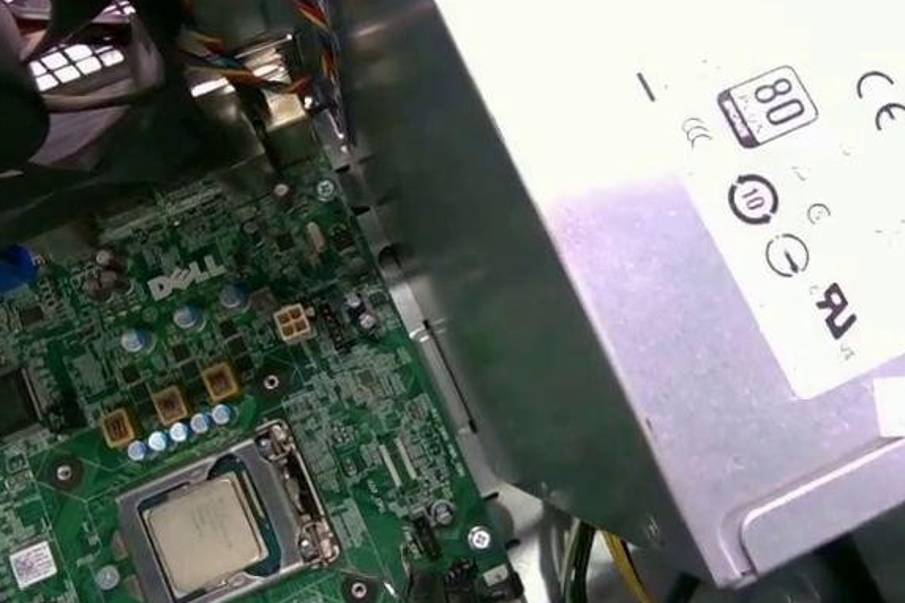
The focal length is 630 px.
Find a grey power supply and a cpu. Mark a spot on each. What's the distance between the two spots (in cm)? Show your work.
Grey power supply: pixel (643, 251), depth ~ 7.9 cm
Cpu: pixel (206, 528), depth ~ 20.3 cm
Gap across the image ~ 11.9 cm
Depth gap = 20.3 - 7.9 = 12.4 cm
Straight-line distance = sqrt(gap across the image**2 + depth gap**2) = sqrt(11.9**2 + 12.4**2) = 17.2 cm
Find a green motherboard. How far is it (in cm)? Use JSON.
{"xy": [201, 363], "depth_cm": 21.6}
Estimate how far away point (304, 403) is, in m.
0.216
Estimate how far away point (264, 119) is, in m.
0.200
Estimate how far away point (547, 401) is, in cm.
11.4
